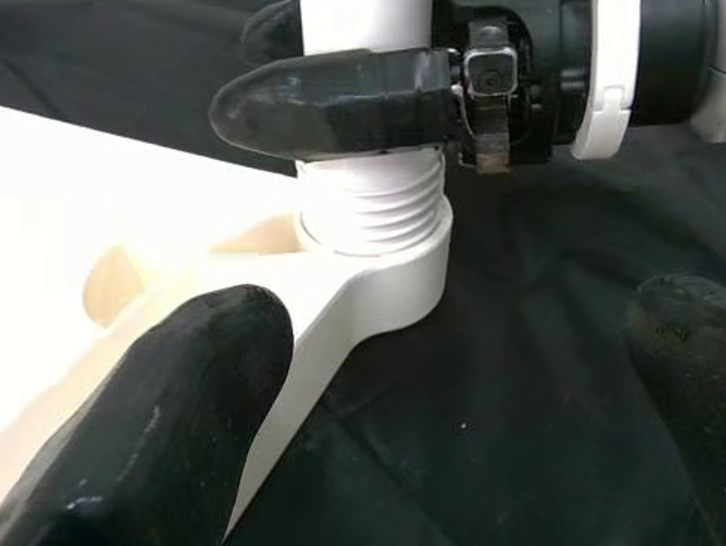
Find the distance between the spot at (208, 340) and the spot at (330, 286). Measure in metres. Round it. 0.12 metres.
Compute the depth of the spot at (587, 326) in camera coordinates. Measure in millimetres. 228 millimetres.
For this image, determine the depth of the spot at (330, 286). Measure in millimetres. 198 millimetres.
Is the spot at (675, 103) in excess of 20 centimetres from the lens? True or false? False.
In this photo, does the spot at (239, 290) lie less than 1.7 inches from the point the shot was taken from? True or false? False.
